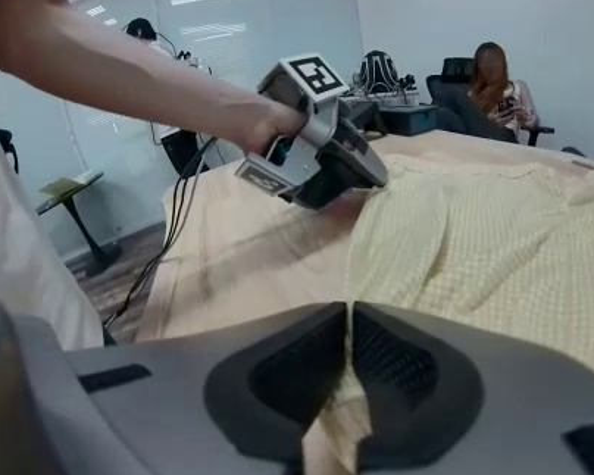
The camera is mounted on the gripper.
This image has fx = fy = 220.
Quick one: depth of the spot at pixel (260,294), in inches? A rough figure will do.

Approximately 8 inches.

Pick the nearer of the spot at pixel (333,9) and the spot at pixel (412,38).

The spot at pixel (412,38) is the nearer one.

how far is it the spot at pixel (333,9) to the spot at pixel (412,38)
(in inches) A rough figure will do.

Straight line: 39 inches.

